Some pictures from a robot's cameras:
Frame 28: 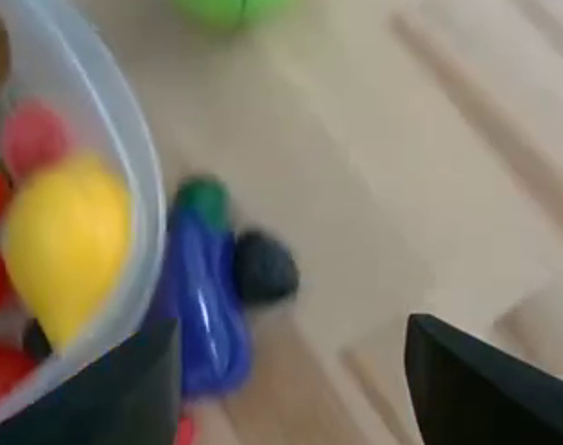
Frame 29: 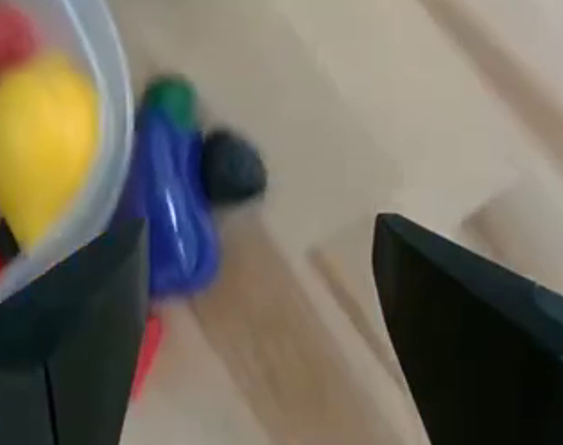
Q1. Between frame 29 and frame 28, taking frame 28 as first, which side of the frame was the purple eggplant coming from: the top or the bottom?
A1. the bottom

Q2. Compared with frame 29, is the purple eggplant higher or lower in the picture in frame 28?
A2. lower

